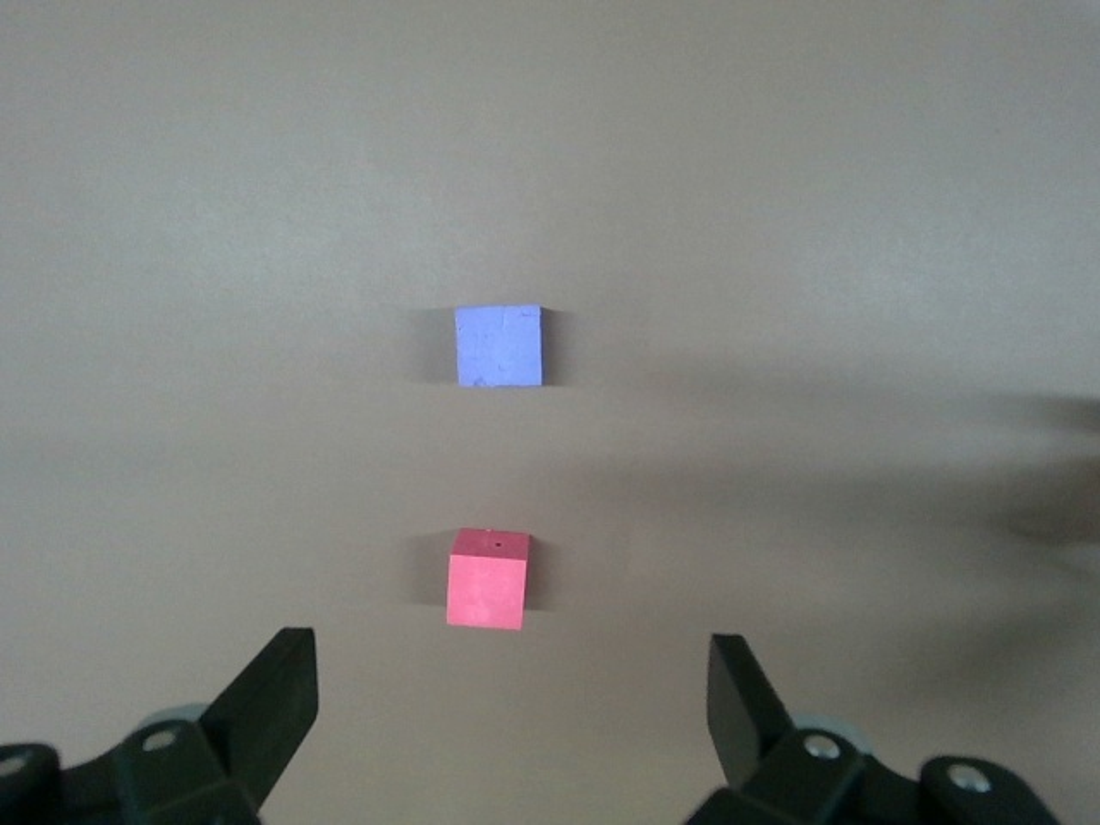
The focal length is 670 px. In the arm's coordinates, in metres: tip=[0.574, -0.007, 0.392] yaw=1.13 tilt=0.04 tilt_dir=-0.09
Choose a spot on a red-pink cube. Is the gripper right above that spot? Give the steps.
Red-pink cube: at (487, 583)
Where the gripper would land: (536, 433)
Error right in the image ≈ -0.041 m
Error up in the image ≈ -0.111 m
Image right, in the arm's axes = (cos(yaw), sin(yaw)) = (cos(1.13), sin(1.13)) = (0.427, 0.904)
Image up, in the arm's axes = (-sin(yaw), cos(yaw)) = (-0.904, 0.427)
Move = error right * image right + error up * image up = -0.041 * (0.427, 0.904) + (-0.111) * (-0.904, 0.427) = (0.083, -0.084) m
New position = tip + move = (0.574, -0.007) + (0.083, -0.084) = (0.657, -0.091) m
Length of the move = sqrt(0.083^2 + (-0.084)^2) = 0.118 m
Lined up (within 0.02 m)? 0.118 >= 0.02, so no
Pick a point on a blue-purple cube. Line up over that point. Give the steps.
Blue-purple cube: at (499, 339)
Where the gripper would land: (536, 433)
Error right in the image ≈ -0.025 m
Error up in the image ≈ 0.079 m
Image right, in the arm's axes = (cos(yaw), sin(yaw)) = (cos(1.13), sin(1.13)) = (0.427, 0.904)
Image up, in the arm's axes = (-sin(yaw), cos(yaw)) = (-0.904, 0.427)
Move = error right * image right + error up * image up = -0.025 * (0.427, 0.904) + 0.079 * (-0.904, 0.427) = (-0.082, 0.011) m
New position = tip + move = (0.574, -0.007) + (-0.082, 0.011) = (0.492, 0.004) m
Length of the move = sqrt((-0.082)^2 + 0.011^2) = 0.083 m
Lined up before the move (within 0.02 m)? 0.083 >= 0.02, so no
